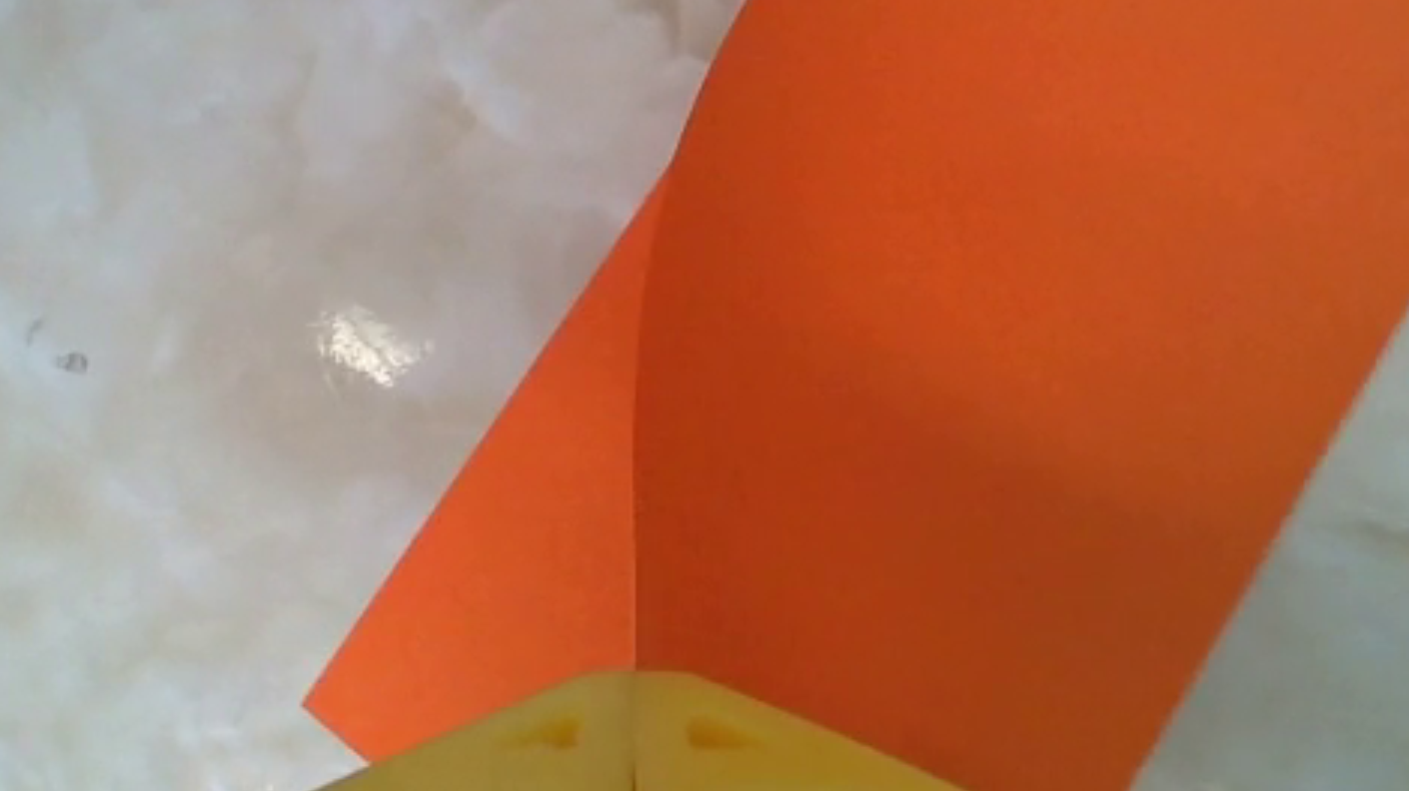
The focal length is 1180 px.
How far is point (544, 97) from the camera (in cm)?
18.6
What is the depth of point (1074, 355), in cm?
15.8
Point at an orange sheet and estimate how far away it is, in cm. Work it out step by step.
Location: (1122, 82)
Edge pixels: (687, 131), (1288, 509)
Size in the image = sqrt((1288 - 687)^2 + (509 - 131)^2) = 710 px
Actual size ≈ 9.7 cm
Distance = focal length * actual size / size in the image = 1180 * 9.7 / 710 = 16.1 cm
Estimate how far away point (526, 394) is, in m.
0.17
